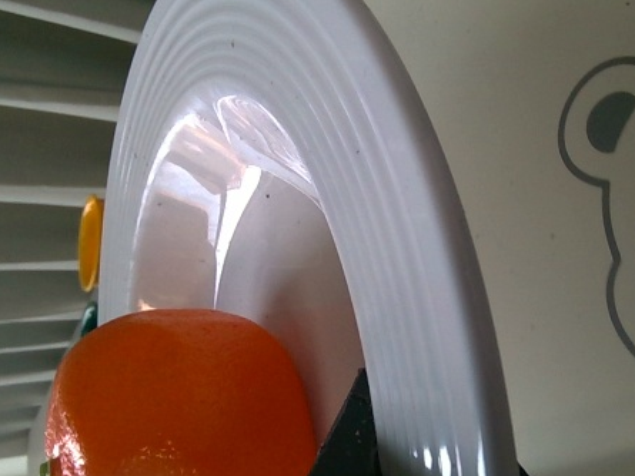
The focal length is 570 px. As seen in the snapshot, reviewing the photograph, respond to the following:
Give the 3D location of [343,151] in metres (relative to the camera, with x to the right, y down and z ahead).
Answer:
(0.004, -0.011, 0.076)

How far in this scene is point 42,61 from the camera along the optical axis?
0.454m

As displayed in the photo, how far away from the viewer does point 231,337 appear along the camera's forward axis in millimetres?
136

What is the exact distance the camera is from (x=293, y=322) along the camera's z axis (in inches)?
5.94

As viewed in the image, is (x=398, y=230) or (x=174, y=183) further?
(x=174, y=183)

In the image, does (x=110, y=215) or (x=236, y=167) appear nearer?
(x=236, y=167)

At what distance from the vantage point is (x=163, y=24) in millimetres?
154

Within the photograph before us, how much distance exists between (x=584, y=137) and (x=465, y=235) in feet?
0.395

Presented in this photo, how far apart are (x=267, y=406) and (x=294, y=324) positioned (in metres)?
0.029

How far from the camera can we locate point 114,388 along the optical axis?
121 millimetres

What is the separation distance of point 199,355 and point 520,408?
0.335ft

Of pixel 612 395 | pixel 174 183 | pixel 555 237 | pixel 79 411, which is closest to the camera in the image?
pixel 79 411

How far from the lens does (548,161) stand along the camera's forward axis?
169 millimetres

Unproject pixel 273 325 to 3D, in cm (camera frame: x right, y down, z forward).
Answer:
(-1.2, 2.4, 15.9)

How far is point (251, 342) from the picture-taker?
0.448 ft

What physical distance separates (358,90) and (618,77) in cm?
11.4

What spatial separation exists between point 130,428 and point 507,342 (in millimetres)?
116

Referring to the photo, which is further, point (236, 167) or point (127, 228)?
point (127, 228)

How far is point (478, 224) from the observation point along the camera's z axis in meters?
0.193

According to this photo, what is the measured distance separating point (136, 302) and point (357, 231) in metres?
0.156

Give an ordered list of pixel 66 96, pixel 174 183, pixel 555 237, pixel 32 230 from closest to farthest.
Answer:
pixel 555 237 < pixel 174 183 < pixel 66 96 < pixel 32 230

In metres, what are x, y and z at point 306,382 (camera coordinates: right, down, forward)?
(-0.003, 0.036, 0.142)

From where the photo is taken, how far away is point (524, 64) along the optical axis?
7.08 inches
